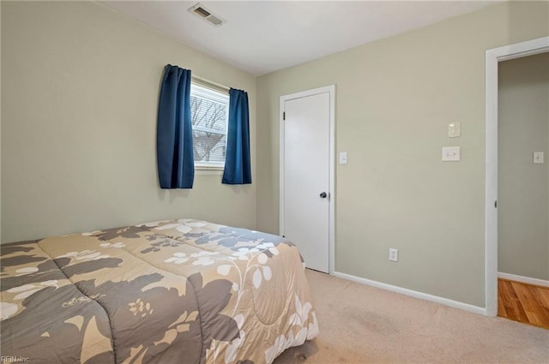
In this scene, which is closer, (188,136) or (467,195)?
(467,195)

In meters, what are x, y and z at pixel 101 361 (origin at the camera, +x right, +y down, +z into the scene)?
(-0.52, 0.54, 0.75)

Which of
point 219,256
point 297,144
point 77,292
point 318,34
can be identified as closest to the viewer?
point 77,292

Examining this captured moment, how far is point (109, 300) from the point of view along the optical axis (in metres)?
0.89

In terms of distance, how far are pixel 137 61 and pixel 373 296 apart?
301 cm

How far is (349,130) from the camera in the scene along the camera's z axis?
268 cm

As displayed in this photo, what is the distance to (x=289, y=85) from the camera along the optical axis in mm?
3119

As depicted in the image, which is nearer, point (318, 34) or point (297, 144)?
point (318, 34)

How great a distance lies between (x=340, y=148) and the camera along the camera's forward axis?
2.75 metres

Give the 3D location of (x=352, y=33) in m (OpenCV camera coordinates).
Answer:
(0.75, -1.41, 2.38)

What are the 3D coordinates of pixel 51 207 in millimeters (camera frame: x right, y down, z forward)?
(-1573, 182, 1762)

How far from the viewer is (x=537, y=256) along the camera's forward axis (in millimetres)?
2578

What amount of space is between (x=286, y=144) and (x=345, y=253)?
147 centimetres

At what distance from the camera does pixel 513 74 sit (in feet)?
8.80

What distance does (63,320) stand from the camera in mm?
757

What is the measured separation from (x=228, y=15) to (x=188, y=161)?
1.35 meters

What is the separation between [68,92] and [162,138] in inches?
28.8

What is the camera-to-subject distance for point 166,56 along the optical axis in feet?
7.94

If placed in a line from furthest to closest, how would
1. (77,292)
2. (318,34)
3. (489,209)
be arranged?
(318,34) → (489,209) → (77,292)

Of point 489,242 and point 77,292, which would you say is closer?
point 77,292

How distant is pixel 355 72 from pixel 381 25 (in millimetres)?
477

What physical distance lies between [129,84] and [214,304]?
2.01m

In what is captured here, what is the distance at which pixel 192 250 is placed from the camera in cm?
145
